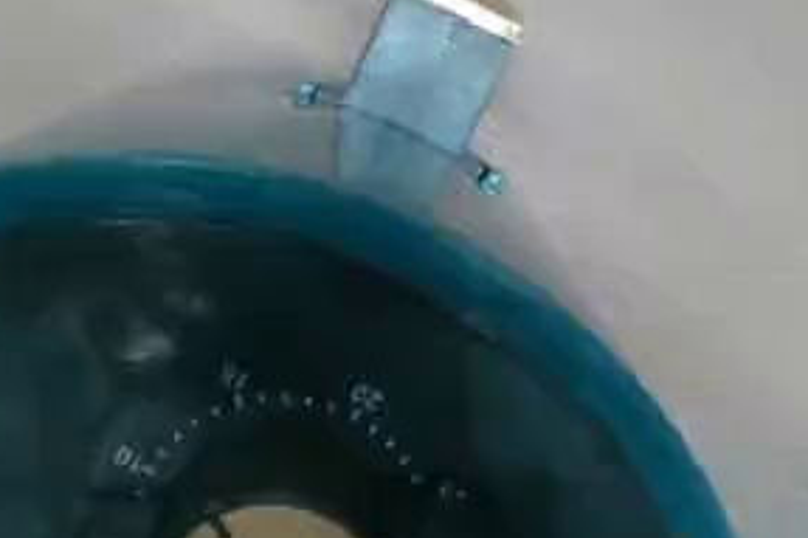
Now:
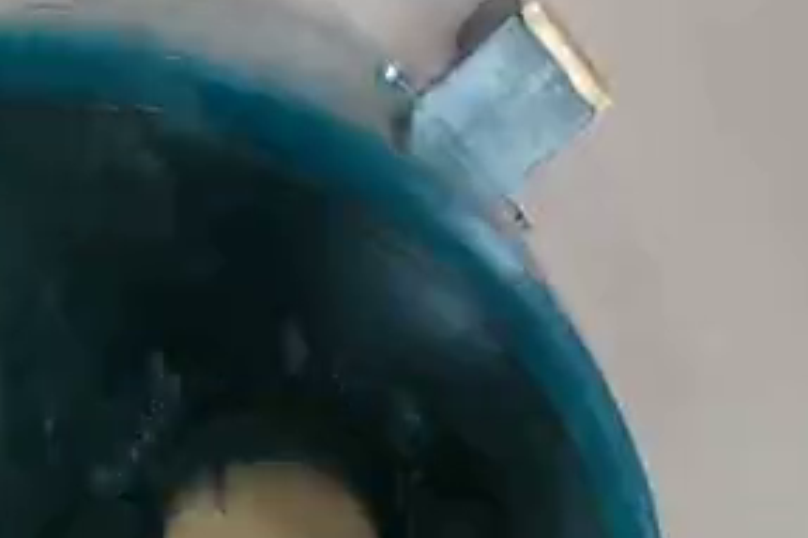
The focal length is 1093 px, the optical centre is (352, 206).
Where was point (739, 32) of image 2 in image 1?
out of view
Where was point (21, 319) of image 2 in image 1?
out of view
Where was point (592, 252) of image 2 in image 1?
[611, 169]
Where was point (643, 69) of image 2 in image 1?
out of view
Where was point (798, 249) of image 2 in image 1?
out of view
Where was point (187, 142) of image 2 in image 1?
[50, 237]
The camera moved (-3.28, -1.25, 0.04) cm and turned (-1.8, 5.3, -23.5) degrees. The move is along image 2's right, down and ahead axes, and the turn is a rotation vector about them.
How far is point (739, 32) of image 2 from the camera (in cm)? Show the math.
Match in image 1: out of view, so can't triangulate
Estimated depth ≈ 41.8 cm
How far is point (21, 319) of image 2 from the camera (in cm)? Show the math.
Match in image 1: out of view, so can't triangulate
Estimated depth ≈ 16.1 cm
